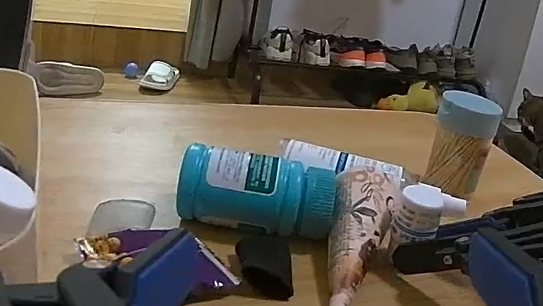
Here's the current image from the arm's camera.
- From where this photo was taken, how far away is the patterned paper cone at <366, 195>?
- Somewhere near 12.7 inches.
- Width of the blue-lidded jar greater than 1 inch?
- Yes
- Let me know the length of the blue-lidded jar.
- It's 3.6 inches long.
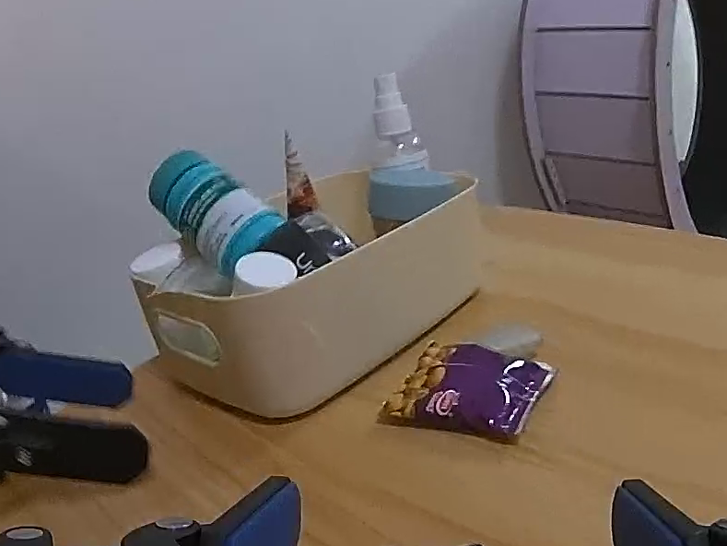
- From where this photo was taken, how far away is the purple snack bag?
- Somewhere near 12.3 inches.
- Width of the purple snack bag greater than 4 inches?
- No
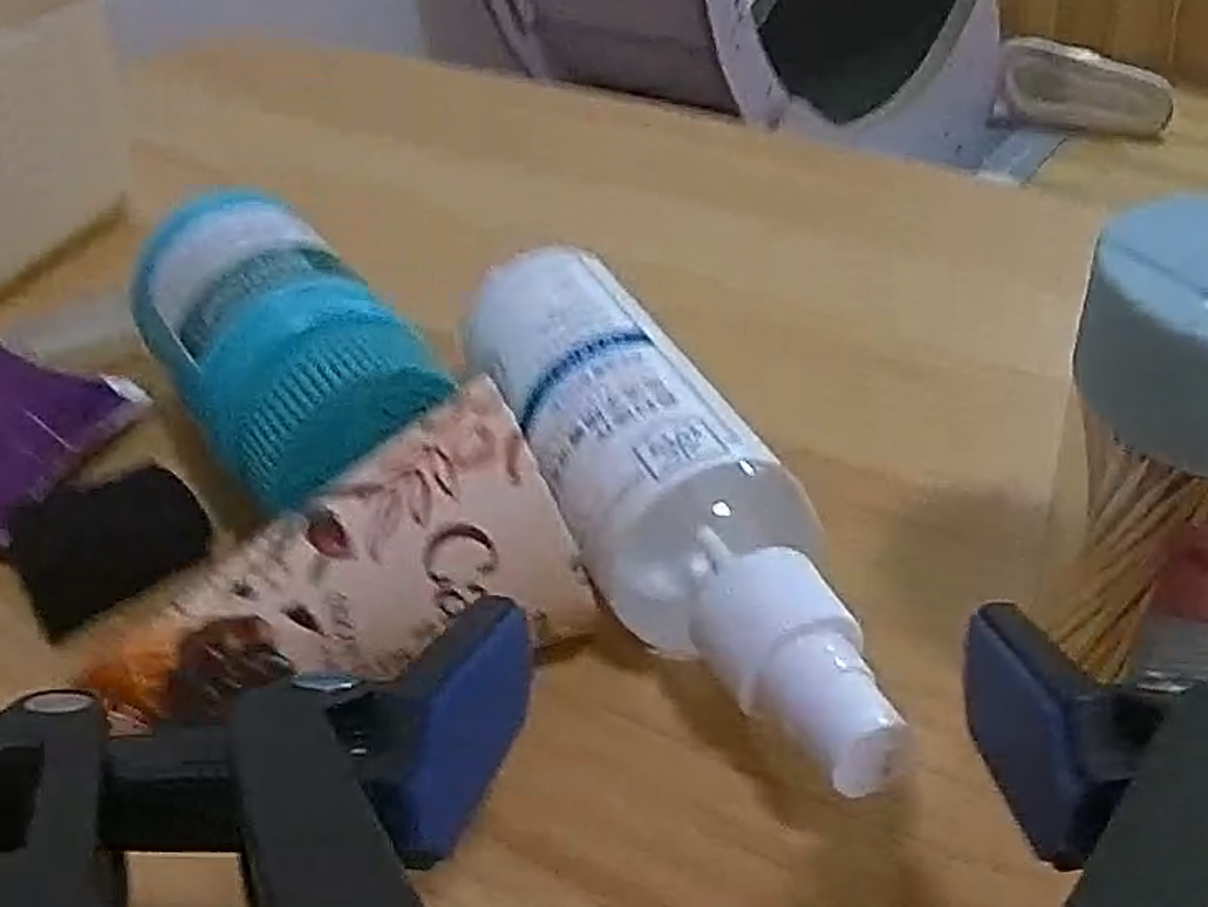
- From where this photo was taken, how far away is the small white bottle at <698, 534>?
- Somewhere near 7.7 inches.
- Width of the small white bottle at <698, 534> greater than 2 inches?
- No
